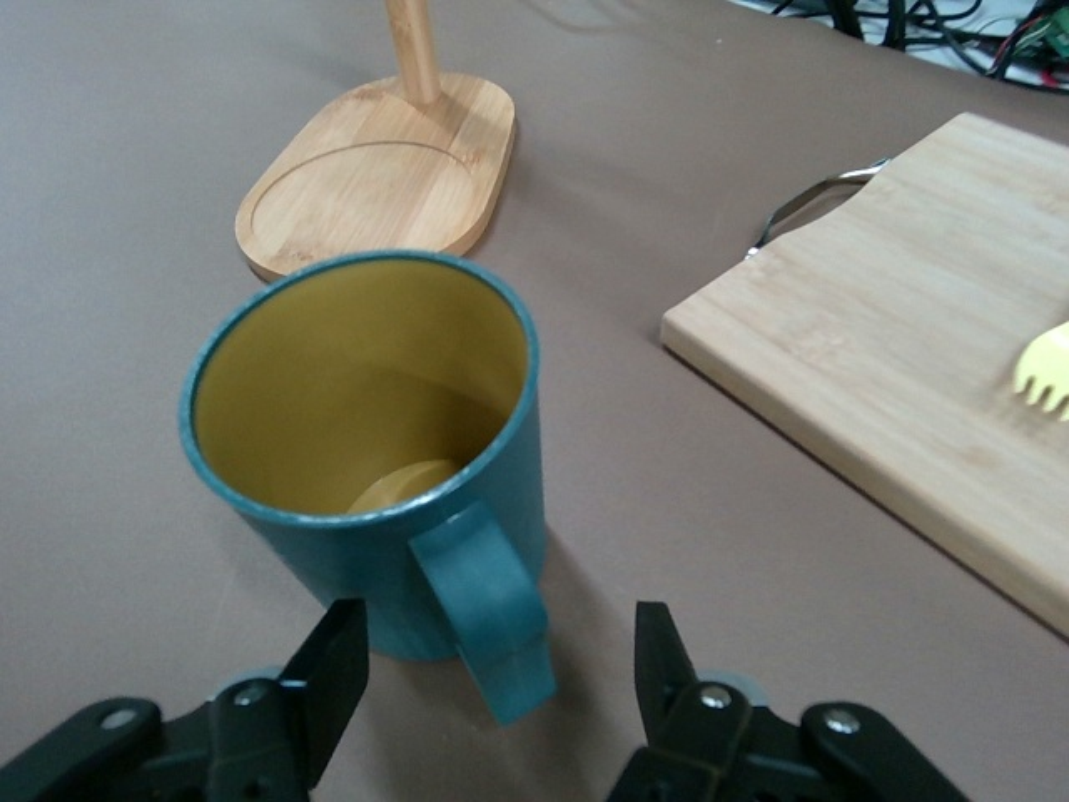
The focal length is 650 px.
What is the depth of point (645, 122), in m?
0.403
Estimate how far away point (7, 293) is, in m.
0.331
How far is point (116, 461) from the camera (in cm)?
25.8
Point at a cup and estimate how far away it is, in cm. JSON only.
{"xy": [358, 413], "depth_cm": 21.3}
